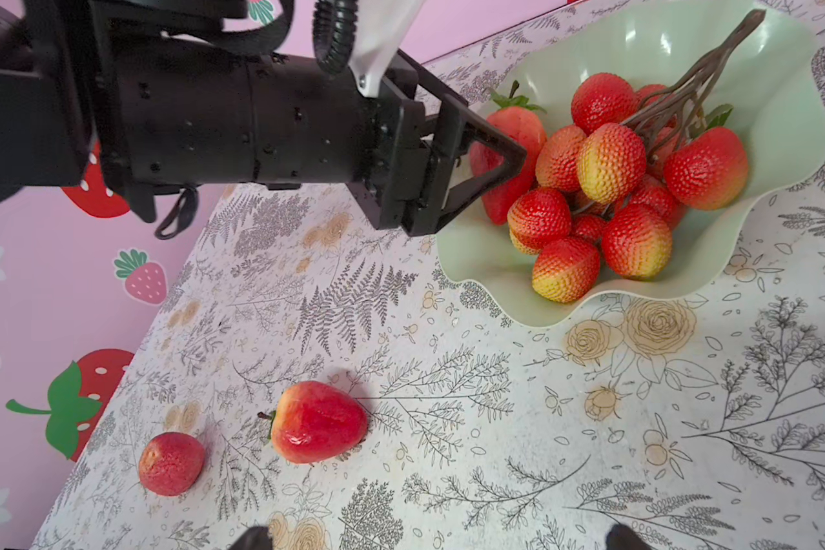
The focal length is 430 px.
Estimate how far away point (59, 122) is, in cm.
14.5
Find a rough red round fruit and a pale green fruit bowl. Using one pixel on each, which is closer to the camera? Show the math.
Rough red round fruit: pixel (171, 461), depth ≈ 41.2 cm
Pale green fruit bowl: pixel (645, 44), depth ≈ 30.5 cm
Compare the depths: 30.5 < 41.2
Closer to the camera: pale green fruit bowl
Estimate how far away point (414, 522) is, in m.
0.289
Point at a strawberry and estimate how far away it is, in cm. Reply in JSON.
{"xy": [709, 168], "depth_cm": 22.8}
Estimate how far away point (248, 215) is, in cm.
67.1
